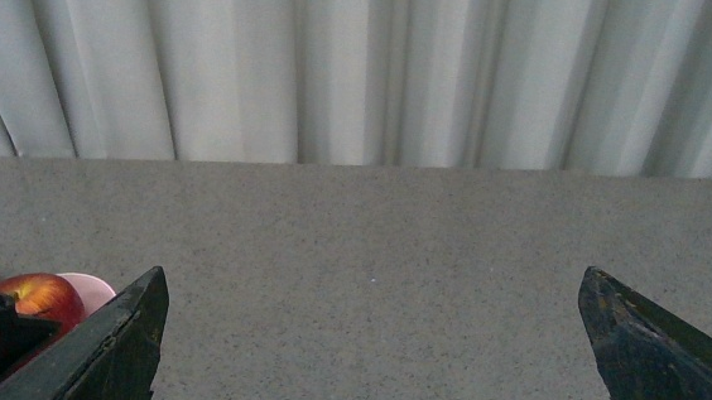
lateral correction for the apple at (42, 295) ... left
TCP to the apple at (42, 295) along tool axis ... 192 mm
